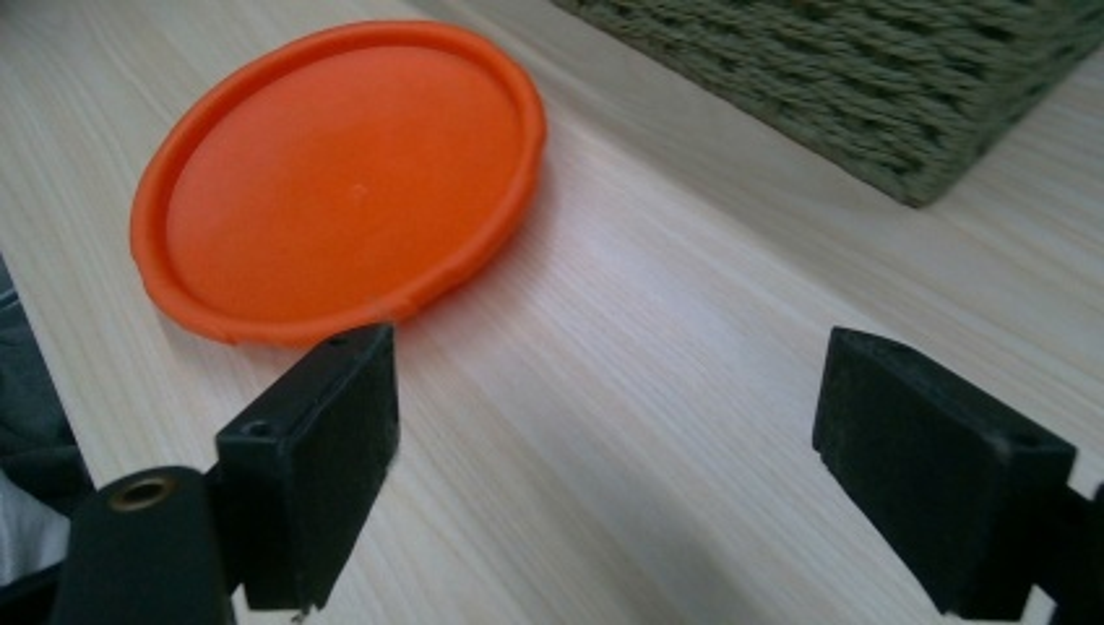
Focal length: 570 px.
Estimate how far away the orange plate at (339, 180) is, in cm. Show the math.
Physical size: about 14.8 cm
Opposite edges: (131, 236), (541, 127)
Size in the image = sqrt((541 - 131)^2 + (236 - 127)^2) = 424 px
Depth = focal length * physical size / size in the image = 570 * 14.8 / 424 = 19.9 cm
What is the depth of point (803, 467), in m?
0.150
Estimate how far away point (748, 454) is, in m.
0.154
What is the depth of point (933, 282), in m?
0.170
